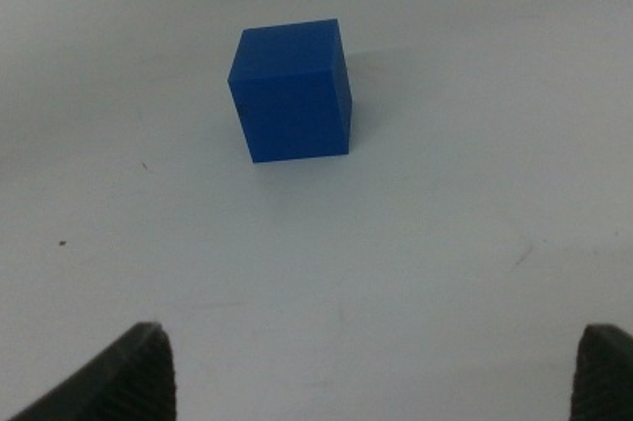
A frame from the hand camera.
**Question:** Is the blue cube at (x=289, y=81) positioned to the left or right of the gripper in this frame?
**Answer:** Left.

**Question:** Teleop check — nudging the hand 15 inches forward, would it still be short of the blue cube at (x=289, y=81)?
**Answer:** Nope.

